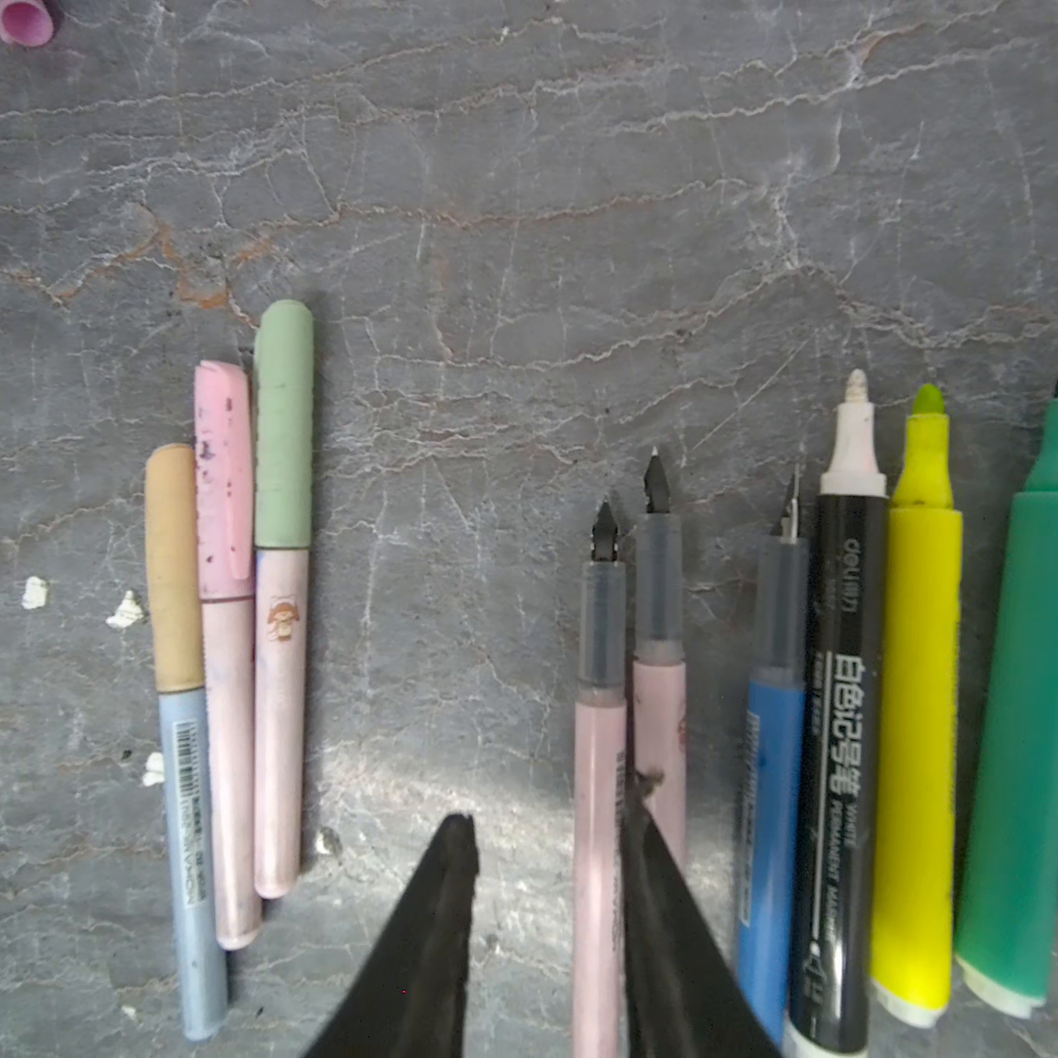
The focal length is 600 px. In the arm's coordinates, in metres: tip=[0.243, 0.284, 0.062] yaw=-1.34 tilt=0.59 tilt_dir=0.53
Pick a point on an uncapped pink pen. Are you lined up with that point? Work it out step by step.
Uncapped pink pen: at (598, 733)
Where the gripper would land: (570, 764)
Gap right in the image ≈ 0.007 m
Gap up in the image ≈ 0.008 m
Image right, in the arm's axes = (cos(yaw), sin(yaw)) = (cos(-1.34), sin(-1.34)) = (0.229, -0.973)
Image up, in the arm's axes = (-sin(yaw), cos(yaw)) = (0.973, 0.229)
Move = gap right × image right + gap up × image up = 0.007 × (0.229, -0.973) + 0.008 × (0.973, 0.229) = (0.009, -0.005) m
Target = tip + move = (0.243, 0.284) + (0.009, -0.005) = (0.252, 0.279) m
Length of the move = √(0.009² + (-0.005)²) = 0.010 m
Lined up (within 0.02 m)? 0.010 < 0.02, so yes
